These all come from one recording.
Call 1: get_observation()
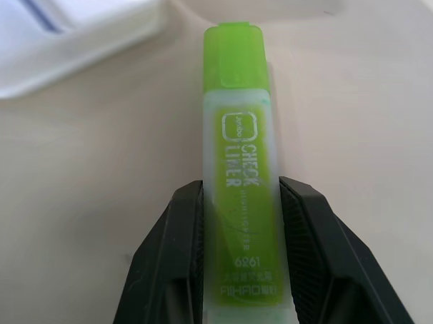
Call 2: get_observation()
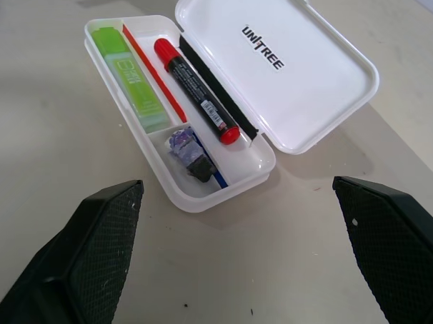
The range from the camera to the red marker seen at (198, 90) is 23.7 centimetres.
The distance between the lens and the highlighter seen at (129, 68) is 22.3 centimetres.
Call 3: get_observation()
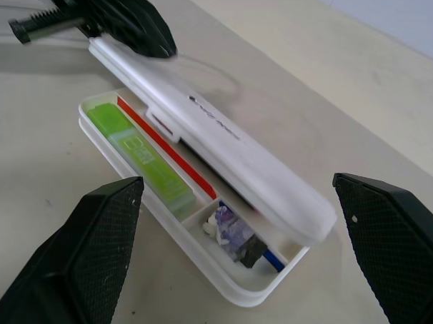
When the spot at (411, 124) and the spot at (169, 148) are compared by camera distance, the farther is the spot at (411, 124).
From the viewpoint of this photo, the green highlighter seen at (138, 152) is 19.3 centimetres away.
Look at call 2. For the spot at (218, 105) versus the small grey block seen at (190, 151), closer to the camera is the small grey block seen at (190, 151).
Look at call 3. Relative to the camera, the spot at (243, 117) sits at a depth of 27.4 centimetres.
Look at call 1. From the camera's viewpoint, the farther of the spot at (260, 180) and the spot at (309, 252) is the spot at (260, 180).
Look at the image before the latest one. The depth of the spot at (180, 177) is 20.7 centimetres.
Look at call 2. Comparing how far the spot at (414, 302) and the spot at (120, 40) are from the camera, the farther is the spot at (120, 40).
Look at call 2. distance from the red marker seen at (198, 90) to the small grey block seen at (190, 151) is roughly 6.6 centimetres
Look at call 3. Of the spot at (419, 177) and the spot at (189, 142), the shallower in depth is the spot at (189, 142).
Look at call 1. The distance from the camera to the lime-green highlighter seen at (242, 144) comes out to 8.8 centimetres.
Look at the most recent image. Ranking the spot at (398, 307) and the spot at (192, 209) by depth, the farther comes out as the spot at (192, 209).
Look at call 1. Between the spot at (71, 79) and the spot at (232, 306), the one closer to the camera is the spot at (232, 306).
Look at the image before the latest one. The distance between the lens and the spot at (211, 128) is 23.5 centimetres.
